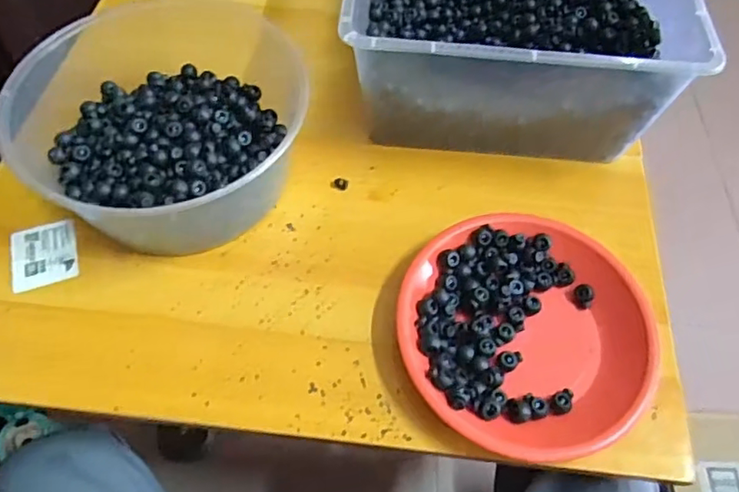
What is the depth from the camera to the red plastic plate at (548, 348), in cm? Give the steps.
Edges: (396, 341), (659, 341)
Actual size across the line of sight ≈ 20.9 cm
Apparent size = 659 − 396 = 263 px
Focal length ≈ 580 px
Depth = focal length × actual size / apparent size = 580 × 20.9 / 263 = 46.1 cm
